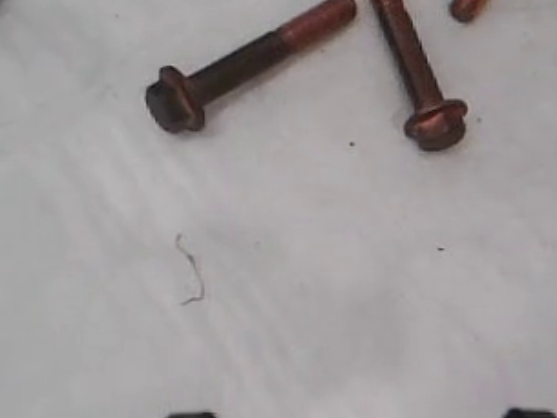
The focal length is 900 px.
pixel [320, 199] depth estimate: 26.8 centimeters
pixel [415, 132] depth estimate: 27.1 centimeters
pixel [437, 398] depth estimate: 25.5 centimeters
